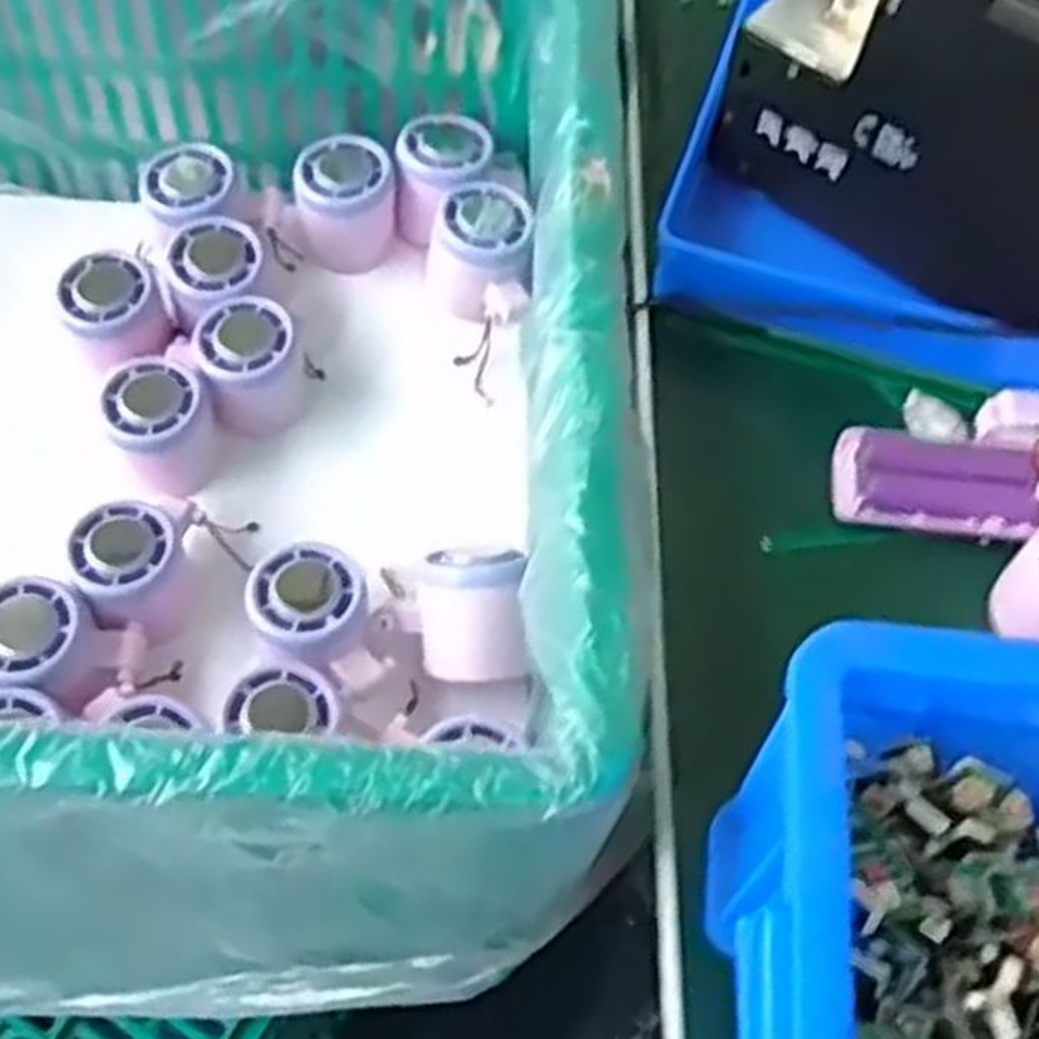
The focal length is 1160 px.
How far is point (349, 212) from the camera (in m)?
0.653
